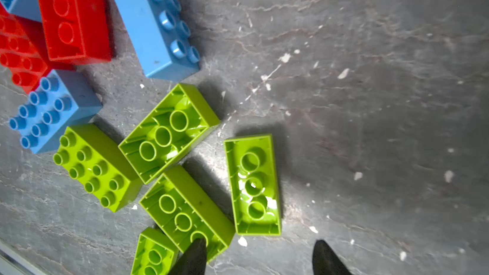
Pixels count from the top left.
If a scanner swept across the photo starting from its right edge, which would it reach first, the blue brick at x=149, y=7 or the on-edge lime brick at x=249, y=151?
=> The on-edge lime brick.
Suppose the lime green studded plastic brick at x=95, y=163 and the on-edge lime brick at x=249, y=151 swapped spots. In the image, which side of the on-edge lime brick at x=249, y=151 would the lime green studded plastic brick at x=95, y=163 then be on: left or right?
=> Right.
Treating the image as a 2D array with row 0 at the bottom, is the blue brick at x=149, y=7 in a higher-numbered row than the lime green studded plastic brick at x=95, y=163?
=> Yes.
